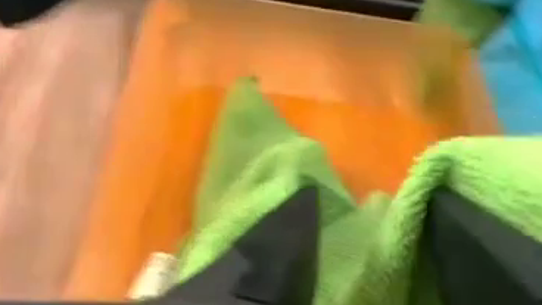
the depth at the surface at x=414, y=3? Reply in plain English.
The depth of the surface at x=414, y=3 is 14.2 inches.
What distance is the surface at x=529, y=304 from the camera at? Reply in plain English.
The z-distance from the camera to the surface at x=529, y=304 is 2.3 inches.
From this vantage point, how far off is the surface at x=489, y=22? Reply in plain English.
By my estimate, the surface at x=489, y=22 is 11.3 inches from the camera.
